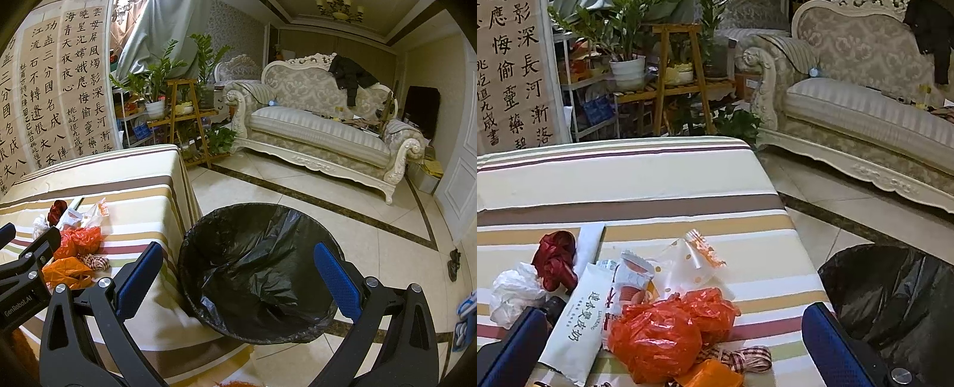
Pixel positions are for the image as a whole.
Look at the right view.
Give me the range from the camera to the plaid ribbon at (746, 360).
6.6 inches
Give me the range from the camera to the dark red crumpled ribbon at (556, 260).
7.8 inches
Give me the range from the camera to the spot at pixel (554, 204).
12.3 inches
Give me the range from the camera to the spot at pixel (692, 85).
51.4 inches
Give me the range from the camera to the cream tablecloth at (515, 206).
12.1 inches
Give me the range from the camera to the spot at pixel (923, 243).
49.1 inches
